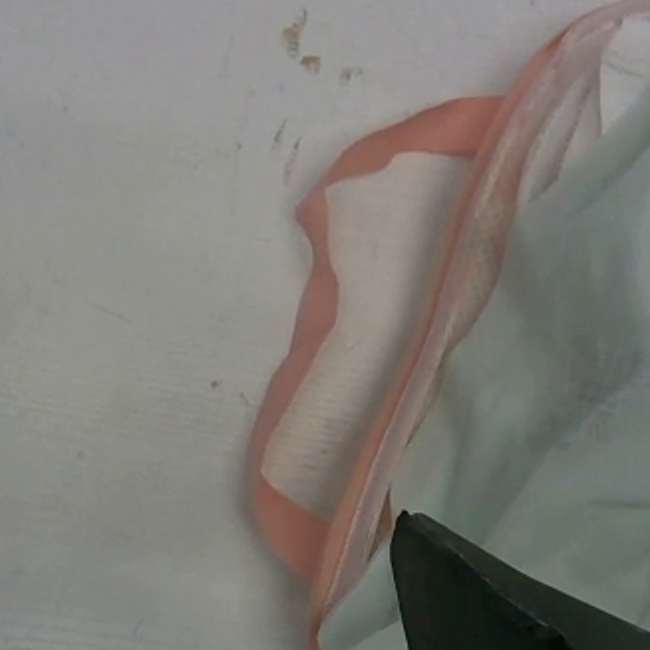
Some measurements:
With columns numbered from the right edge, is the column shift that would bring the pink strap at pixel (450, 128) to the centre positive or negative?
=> positive
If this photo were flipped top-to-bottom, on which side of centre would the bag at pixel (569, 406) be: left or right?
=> right
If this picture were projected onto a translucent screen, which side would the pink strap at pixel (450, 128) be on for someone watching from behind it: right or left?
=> left
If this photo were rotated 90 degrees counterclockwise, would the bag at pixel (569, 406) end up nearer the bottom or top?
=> top
